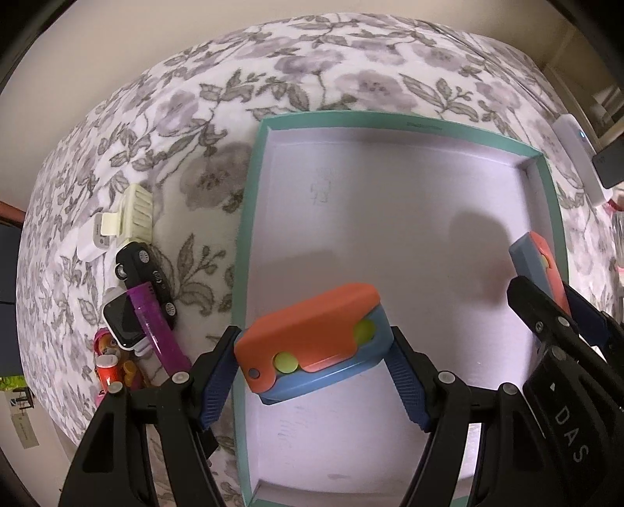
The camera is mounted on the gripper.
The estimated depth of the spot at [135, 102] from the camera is 22.1 centimeters.
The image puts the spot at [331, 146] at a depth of 16.0 centimeters.
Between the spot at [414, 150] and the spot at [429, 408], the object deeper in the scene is the spot at [414, 150].
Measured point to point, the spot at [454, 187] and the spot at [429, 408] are 14.8 centimeters apart.
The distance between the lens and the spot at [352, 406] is 13.6 centimeters.
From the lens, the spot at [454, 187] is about 14.4 centimeters away.
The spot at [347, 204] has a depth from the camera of 15.4 centimeters.
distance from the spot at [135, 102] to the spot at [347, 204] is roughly 36.1 centimeters
